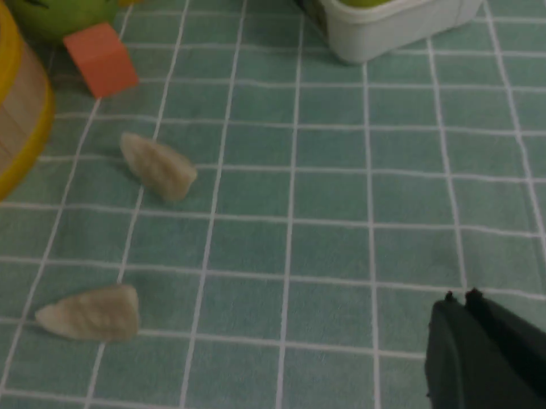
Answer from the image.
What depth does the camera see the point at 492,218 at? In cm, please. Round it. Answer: 31 centimetres.
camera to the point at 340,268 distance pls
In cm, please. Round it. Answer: 30 centimetres.
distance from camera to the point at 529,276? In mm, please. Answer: 290 millimetres.
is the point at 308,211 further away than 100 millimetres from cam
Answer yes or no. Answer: Yes.
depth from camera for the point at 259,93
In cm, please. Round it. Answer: 38 centimetres.
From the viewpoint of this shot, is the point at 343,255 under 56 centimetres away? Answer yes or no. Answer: Yes.
